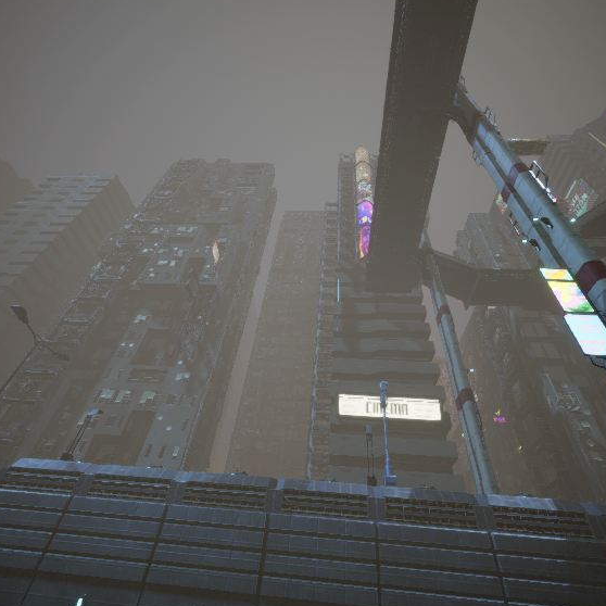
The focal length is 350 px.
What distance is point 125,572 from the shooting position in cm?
1829

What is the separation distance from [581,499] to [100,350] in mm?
56152

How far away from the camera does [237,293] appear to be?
180 ft

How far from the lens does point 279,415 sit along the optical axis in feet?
218

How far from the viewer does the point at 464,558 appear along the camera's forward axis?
1810 centimetres

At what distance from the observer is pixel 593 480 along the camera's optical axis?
30.4 metres

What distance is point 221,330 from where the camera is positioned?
157ft

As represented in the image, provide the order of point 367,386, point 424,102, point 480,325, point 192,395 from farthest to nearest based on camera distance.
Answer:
point 480,325, point 192,395, point 367,386, point 424,102

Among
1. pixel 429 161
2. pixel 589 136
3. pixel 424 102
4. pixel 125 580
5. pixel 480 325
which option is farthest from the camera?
pixel 589 136

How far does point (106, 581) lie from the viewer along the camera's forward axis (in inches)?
718

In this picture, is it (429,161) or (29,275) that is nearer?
(429,161)

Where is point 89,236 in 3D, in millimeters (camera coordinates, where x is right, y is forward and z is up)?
(-46419, 75137, 14545)

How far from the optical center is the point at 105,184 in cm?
7923

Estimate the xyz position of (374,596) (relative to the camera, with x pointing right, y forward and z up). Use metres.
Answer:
(3.47, 17.23, -14.39)

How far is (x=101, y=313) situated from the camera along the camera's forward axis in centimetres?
4841

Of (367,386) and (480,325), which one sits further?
(480,325)

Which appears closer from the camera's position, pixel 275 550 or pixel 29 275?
pixel 275 550

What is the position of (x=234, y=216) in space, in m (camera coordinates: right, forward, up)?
(-13.47, 67.36, 16.83)

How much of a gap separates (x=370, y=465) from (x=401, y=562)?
15.9 m

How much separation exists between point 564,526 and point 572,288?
14.1m

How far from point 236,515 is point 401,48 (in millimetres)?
35304

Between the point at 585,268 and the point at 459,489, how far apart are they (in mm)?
24282

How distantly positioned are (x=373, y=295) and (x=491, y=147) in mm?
25898
